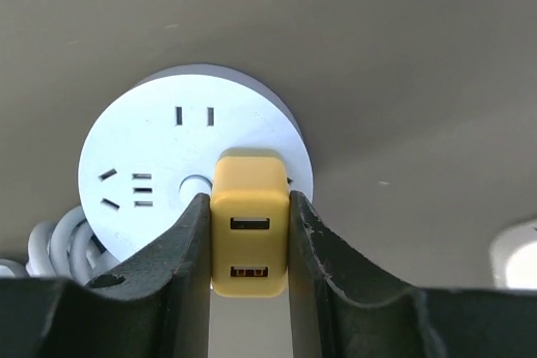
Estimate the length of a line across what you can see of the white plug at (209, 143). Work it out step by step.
Physical span ≈ 9.5 cm
Opposite edges: (79, 186), (292, 116)
Span in pixels = √((292 - 79)² + (186 - 116)²) = 224 px
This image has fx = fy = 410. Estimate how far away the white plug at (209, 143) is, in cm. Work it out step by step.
Distance = focal length · physical span / span in pixels = 410 · 9.5 / 224 = 17.4 cm
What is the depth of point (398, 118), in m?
0.193
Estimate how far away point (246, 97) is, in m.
0.160
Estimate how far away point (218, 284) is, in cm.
13.5
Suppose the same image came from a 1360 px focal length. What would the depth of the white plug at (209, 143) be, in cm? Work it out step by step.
Distance = focal length · physical span / span in pixels = 1360 · 9.5 / 224 = 57.7 cm
